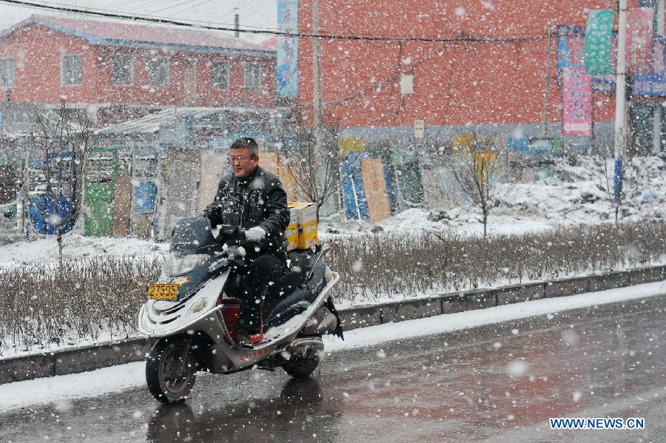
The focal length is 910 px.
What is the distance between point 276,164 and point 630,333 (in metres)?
14.2

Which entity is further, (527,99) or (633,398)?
(527,99)

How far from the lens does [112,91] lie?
1766 inches

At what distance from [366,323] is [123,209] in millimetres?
10537

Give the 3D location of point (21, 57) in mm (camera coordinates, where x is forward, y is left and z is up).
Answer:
(48000, 16439, 8679)

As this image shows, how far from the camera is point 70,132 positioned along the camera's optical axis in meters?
19.6

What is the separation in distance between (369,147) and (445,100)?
13674 millimetres

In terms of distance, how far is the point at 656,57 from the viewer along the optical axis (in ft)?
123

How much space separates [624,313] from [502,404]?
540 cm

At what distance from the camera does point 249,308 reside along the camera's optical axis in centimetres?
732

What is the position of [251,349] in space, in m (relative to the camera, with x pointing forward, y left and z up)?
(7.26, 0.65, -1.02)

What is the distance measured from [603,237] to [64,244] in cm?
1032

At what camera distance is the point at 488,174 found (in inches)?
799

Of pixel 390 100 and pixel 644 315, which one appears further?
pixel 390 100

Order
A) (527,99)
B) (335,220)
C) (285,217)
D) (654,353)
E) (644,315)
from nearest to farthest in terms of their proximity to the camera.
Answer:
(285,217)
(654,353)
(644,315)
(335,220)
(527,99)

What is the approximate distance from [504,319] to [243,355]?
5.17 meters

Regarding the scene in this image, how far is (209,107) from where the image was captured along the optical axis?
154 ft

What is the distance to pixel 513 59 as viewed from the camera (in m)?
39.9

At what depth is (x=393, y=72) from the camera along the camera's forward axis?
138 feet

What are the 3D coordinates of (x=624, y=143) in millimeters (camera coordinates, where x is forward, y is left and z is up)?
(24453, -7857, 2111)

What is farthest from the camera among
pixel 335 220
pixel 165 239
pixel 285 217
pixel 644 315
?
pixel 335 220

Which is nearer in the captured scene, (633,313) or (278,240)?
(278,240)

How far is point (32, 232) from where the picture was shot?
19.0 metres
